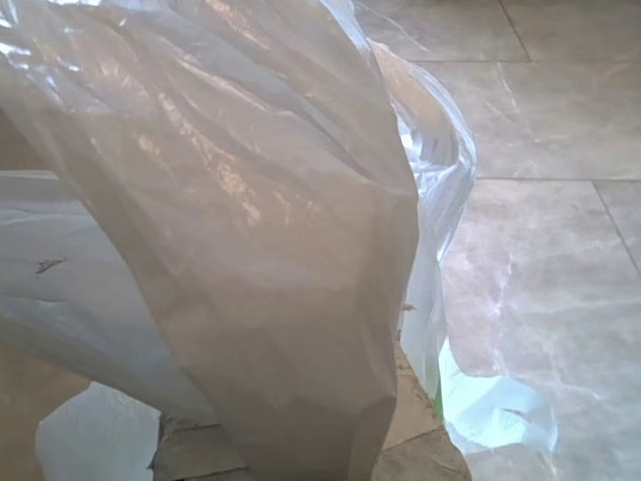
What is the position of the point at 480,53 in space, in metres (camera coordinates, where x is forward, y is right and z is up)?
(1.445, 0.373, 0.446)

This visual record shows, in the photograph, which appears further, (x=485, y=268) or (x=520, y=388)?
(x=485, y=268)

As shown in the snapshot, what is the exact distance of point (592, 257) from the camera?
40.20 inches

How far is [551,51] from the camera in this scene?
1.473 m

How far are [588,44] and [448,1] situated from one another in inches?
14.53

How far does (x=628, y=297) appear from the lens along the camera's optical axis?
97.1 cm

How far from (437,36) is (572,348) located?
0.902m

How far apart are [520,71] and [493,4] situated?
325 millimetres

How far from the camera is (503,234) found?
41.14 inches

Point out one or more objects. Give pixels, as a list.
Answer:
- trash bag (228, 191)

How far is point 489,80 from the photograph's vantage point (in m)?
1.368

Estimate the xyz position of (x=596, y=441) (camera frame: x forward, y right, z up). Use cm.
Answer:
(80.2, 35.3, -26.1)

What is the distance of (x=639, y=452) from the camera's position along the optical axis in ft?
2.616

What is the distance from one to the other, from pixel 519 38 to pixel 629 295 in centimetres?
79.1

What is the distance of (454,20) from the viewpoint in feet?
5.088

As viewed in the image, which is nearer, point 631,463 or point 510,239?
point 631,463

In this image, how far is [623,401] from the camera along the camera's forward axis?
84.4 cm
